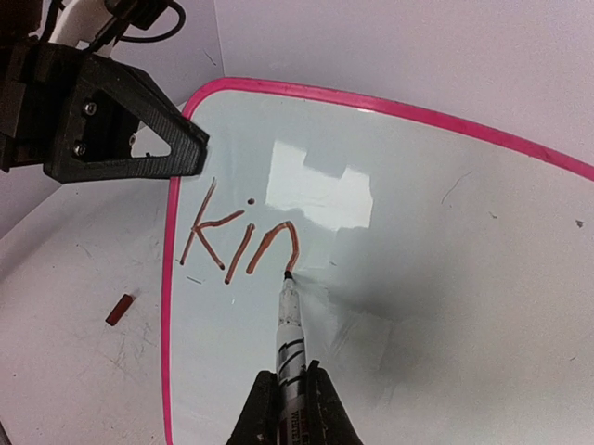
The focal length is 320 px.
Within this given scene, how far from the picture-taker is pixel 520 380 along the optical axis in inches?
4.60

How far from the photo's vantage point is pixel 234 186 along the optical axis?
14.1 cm

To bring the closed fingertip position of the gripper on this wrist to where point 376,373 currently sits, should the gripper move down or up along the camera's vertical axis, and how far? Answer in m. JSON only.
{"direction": "down", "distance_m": 0.021}

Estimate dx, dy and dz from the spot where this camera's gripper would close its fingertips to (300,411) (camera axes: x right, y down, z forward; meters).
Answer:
(0.000, -0.005, -0.025)

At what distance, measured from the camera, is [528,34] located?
305 mm

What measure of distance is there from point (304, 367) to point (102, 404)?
29.4 centimetres

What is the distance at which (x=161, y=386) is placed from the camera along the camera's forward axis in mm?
276

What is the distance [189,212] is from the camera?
5.94 inches

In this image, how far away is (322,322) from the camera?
14.2 centimetres

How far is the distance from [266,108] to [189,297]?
0.103 m

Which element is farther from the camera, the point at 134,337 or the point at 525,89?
the point at 525,89

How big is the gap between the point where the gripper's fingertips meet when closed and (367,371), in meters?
0.061

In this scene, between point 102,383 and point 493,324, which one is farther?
point 102,383

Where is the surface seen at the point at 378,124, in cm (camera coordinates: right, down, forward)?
(3.5, -3.8, 11.8)

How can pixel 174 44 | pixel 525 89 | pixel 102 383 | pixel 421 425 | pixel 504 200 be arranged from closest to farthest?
pixel 504 200
pixel 421 425
pixel 102 383
pixel 525 89
pixel 174 44

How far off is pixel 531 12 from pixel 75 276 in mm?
722

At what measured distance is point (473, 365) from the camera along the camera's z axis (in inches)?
4.86

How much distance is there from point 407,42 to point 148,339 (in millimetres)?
560

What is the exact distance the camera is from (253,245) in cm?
14.4

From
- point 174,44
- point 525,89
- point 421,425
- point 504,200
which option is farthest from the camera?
point 174,44

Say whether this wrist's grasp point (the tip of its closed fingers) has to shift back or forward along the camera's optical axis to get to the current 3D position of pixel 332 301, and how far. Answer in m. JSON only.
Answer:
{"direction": "forward", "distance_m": 0.044}

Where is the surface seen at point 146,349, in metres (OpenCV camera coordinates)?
(-0.154, 0.135, 0.302)

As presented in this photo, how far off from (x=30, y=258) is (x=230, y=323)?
1.453 feet

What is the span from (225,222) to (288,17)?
22.32 inches

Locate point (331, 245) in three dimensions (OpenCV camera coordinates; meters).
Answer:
(0.018, 0.009, 0.133)

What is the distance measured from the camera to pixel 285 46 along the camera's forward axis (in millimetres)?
595

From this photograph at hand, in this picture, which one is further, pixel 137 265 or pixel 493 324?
pixel 137 265
